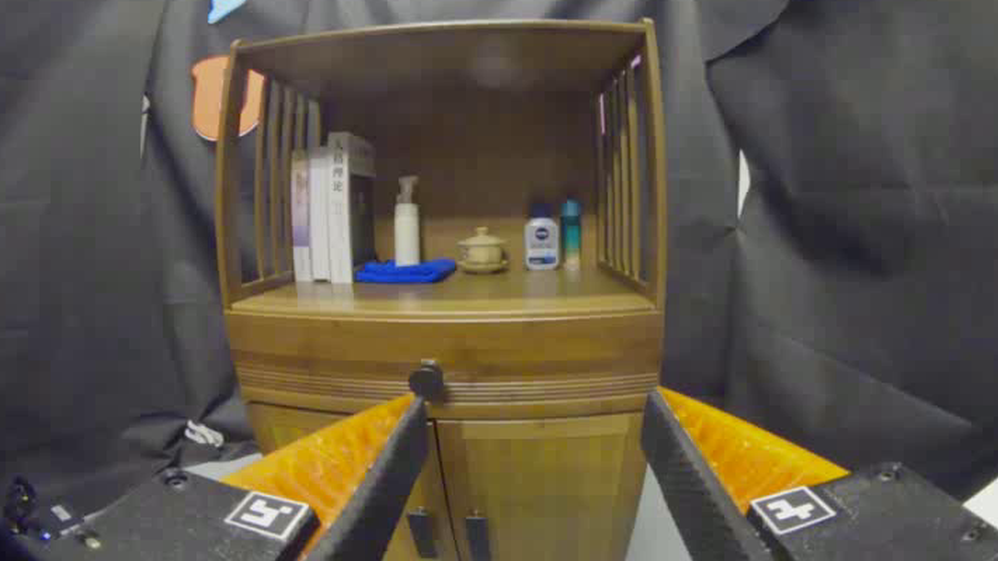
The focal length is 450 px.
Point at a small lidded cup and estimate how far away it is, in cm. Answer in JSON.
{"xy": [482, 250], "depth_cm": 78.1}
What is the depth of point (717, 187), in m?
1.194
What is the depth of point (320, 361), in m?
0.483
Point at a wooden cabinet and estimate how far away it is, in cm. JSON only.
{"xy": [445, 327], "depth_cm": 49.3}
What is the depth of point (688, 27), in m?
1.203
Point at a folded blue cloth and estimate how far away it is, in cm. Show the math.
Position in the image: (404, 274)
Edge pixels: (354, 276), (455, 270)
Apparent span = √((455 - 354)² + (276 - 270)²) = 101 px
Real span ≈ 16.9 cm
Distance from the camera = focal length × real span / apparent span = 450 × 16.9 / 101 = 75.3 cm
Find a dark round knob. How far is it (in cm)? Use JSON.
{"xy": [427, 380], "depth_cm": 46.5}
